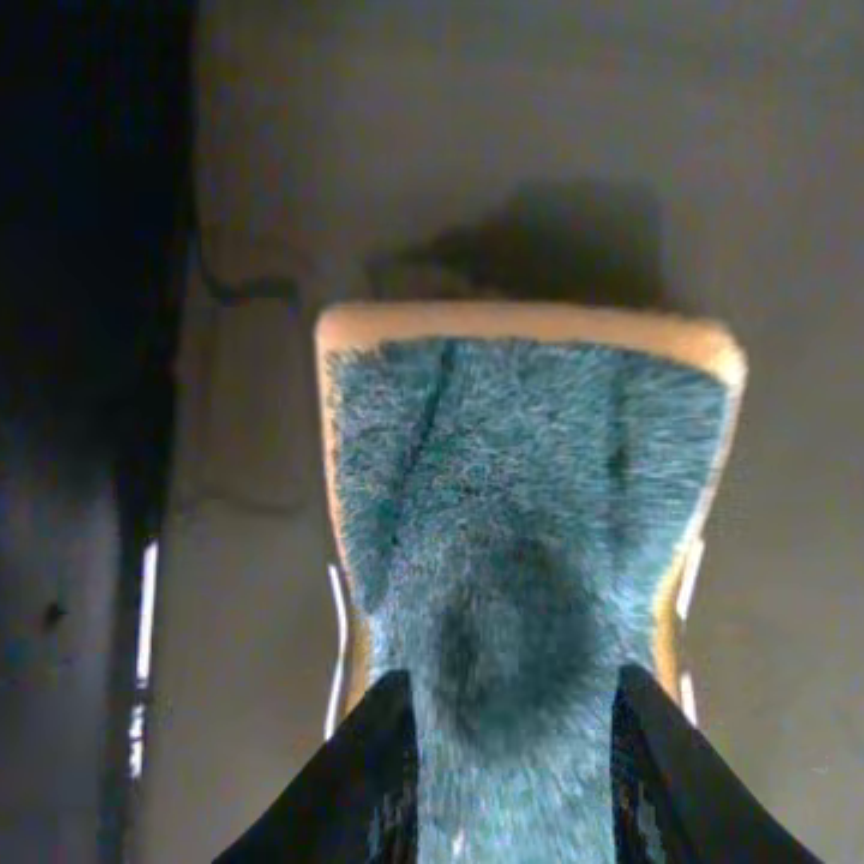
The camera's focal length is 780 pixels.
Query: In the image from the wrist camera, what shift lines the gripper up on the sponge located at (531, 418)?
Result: Needs 0.2 cm to the right and 3.3 cm up to point at the sponge located at (531, 418).
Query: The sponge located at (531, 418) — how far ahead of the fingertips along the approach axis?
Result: Still 1.4 cm.
